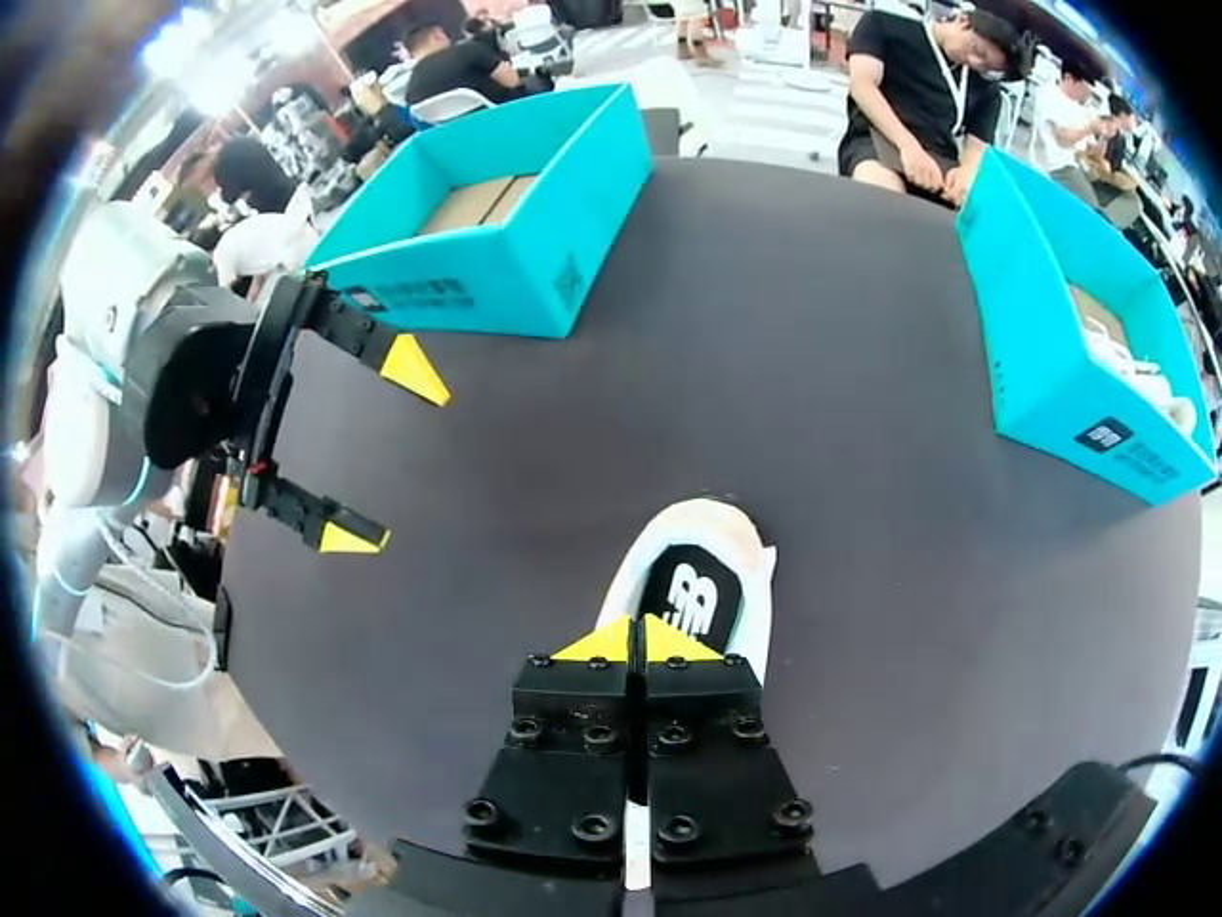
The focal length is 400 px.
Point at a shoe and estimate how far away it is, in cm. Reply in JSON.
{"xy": [697, 568], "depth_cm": 22.5}
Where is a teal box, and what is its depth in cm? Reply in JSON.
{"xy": [516, 276], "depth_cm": 27.8}
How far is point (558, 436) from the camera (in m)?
0.331
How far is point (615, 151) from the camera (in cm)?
32.4
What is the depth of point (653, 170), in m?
0.421
